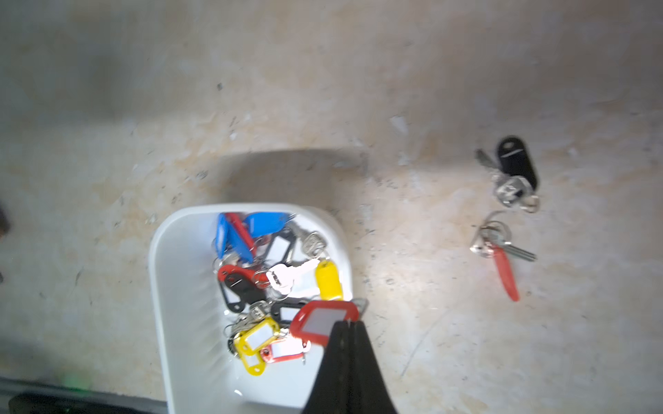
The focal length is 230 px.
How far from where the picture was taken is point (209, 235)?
0.232 metres

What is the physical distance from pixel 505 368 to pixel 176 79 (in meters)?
0.416

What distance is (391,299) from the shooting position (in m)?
0.227

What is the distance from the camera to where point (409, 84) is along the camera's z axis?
202 mm

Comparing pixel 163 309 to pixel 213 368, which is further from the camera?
pixel 213 368

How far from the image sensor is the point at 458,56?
0.634ft

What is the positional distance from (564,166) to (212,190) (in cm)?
32.4

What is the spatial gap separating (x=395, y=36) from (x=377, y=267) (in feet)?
0.638

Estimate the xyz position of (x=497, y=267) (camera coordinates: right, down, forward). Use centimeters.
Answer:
(14.2, 5.4, 20.8)

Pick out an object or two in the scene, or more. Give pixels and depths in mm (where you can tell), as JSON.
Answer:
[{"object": "keys", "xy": [273, 272], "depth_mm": 234}, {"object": "red tag", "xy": [323, 322]}, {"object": "storage box", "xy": [178, 322], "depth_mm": 200}, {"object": "counter", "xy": [430, 89], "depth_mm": 199}]

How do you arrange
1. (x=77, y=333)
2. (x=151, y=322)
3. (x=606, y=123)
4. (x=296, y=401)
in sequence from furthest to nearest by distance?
(x=77, y=333), (x=151, y=322), (x=296, y=401), (x=606, y=123)

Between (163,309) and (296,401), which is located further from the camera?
(296,401)

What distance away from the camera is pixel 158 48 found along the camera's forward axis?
233 millimetres

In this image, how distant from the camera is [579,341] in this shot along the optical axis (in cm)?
20.5

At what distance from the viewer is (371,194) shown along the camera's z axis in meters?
0.218

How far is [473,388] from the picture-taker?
0.225m

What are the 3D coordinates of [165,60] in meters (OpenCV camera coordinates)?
(-0.176, -0.134, 0.234)

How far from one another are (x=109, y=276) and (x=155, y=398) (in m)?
0.155
